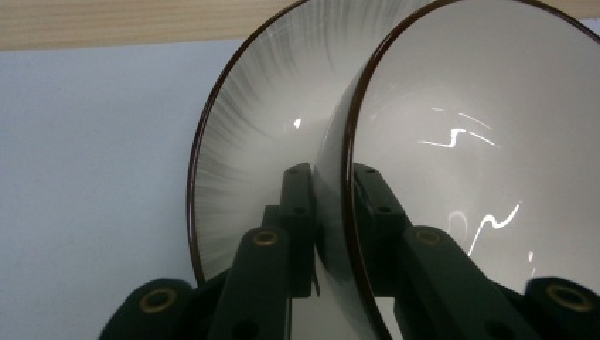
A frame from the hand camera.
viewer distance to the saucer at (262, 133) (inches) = 4.8
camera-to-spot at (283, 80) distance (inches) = 4.9
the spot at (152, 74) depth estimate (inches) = 5.0
